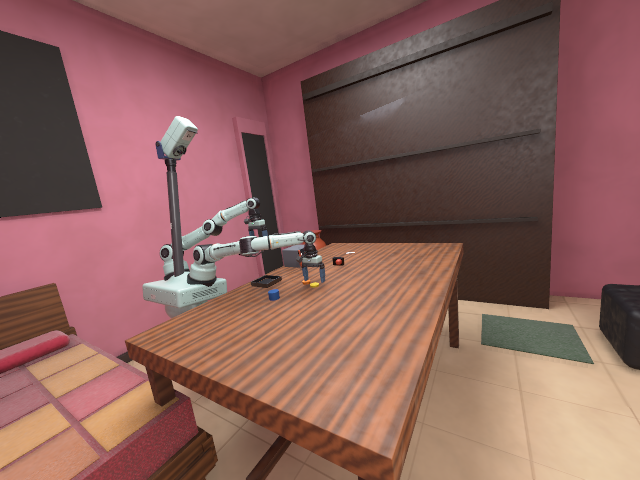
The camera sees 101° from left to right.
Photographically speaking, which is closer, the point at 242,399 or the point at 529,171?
the point at 242,399

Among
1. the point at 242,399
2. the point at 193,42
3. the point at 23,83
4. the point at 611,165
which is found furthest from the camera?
the point at 193,42

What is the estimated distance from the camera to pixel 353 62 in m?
2.737

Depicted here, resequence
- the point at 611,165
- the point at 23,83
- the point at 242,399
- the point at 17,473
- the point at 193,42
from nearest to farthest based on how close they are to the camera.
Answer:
the point at 242,399
the point at 17,473
the point at 23,83
the point at 611,165
the point at 193,42

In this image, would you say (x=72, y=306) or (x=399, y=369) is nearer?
(x=399, y=369)

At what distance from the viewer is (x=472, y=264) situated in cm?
256.6

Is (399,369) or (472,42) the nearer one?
(399,369)

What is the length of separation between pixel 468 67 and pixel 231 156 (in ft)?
8.680

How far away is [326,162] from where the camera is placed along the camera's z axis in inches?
124.02

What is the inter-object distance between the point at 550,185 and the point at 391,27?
2209mm

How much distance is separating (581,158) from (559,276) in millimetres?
1071

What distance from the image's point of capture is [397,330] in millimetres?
875

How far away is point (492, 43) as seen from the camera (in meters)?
2.137

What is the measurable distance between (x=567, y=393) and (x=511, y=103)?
209.6 centimetres

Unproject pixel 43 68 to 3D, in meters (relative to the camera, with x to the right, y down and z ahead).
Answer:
(-1.991, -1.235, 1.898)

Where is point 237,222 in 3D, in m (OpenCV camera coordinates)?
(-1.062, -0.225, 3.394)

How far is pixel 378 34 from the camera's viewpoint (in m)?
2.855

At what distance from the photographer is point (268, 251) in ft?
12.419

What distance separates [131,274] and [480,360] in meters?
2.904

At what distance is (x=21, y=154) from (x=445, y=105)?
3.303m

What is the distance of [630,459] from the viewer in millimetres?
1110

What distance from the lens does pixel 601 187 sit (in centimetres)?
222.3

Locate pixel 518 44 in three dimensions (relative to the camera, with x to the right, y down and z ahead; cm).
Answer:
(155.0, -152.7, 205.9)
